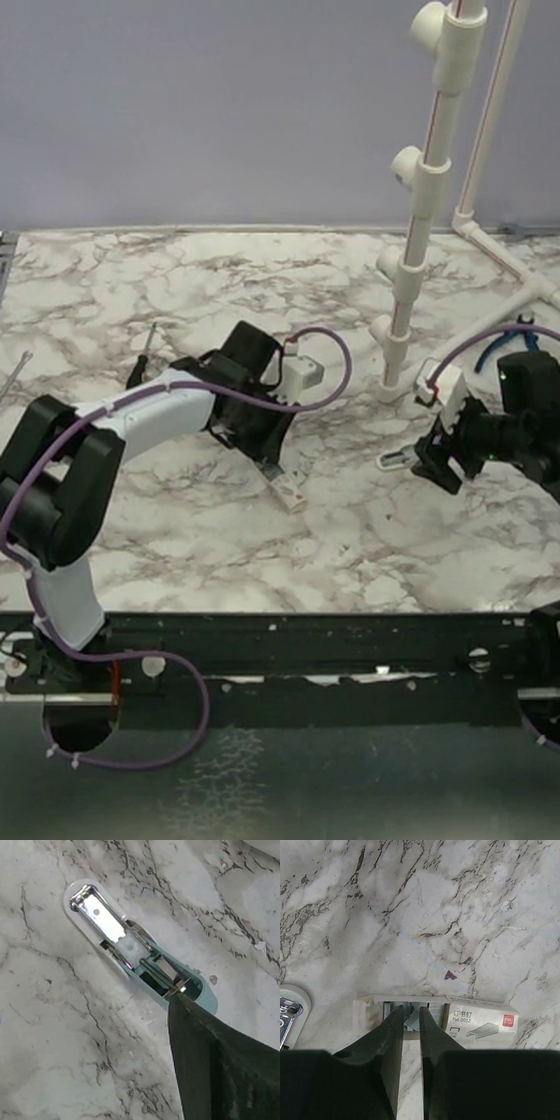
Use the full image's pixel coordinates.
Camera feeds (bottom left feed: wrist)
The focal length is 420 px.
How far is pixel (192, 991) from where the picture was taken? 20.2 cm.
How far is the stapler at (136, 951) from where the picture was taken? 24.1 cm.
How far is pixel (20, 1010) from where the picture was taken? 25.1 cm.
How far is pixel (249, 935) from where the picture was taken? 27.5 cm.
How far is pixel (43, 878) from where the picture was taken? 24.8 cm.
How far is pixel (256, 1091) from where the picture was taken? 7.4 cm.
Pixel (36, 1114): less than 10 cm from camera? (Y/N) N.
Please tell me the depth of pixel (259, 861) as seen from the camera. 27.4 cm.
